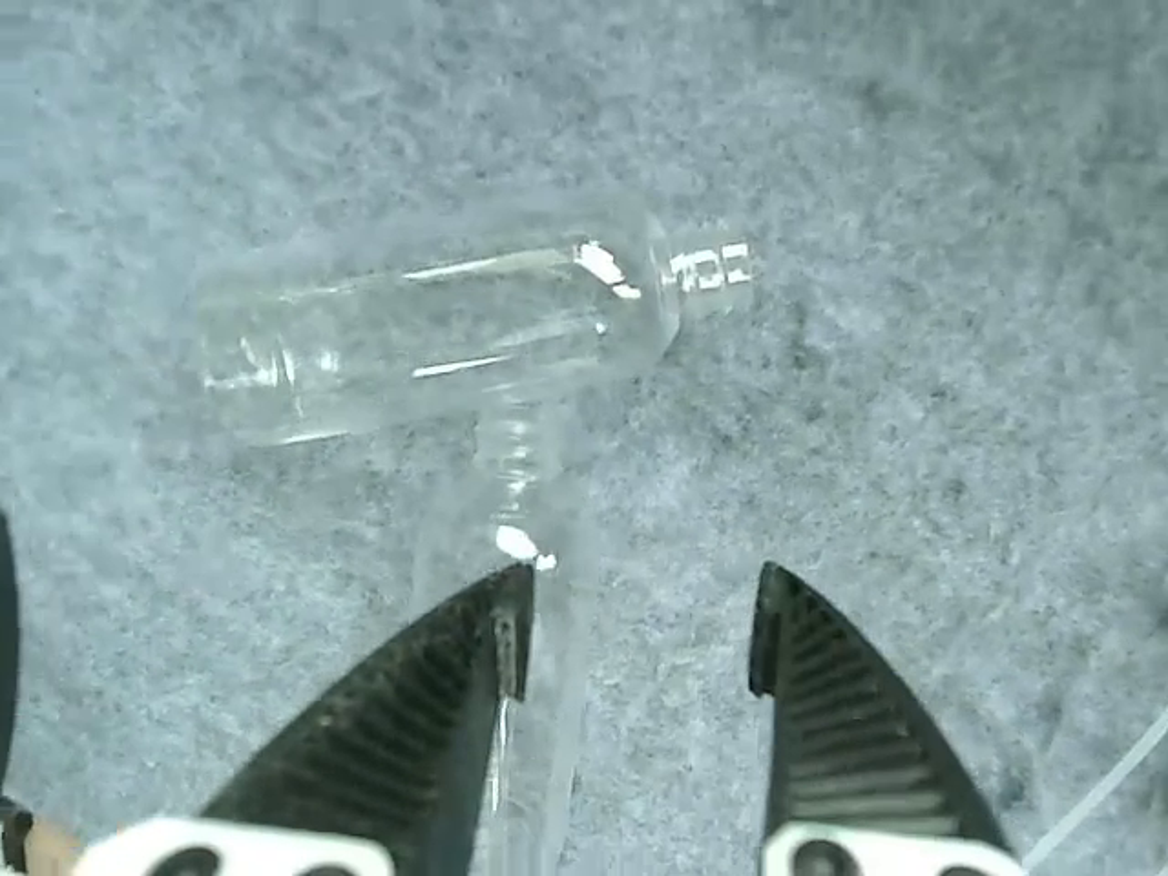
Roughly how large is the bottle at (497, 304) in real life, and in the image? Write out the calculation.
True size ≈ 13.3 cm
Opposite edges: (199, 358), (749, 259)
Size in pixels = √((749 - 199)² + (358 - 259)²) = 559 px
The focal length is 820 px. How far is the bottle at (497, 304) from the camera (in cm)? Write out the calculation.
Depth = focal length × true size / size in pixels = 820 × 13.3 / 559 = 19.5 cm
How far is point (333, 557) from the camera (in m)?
0.211
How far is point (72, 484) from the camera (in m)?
0.209
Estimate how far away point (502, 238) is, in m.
0.190
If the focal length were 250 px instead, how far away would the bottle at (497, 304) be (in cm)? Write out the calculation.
Depth = focal length × true size / size in pixels = 250 × 13.3 / 559 = 5.9 cm
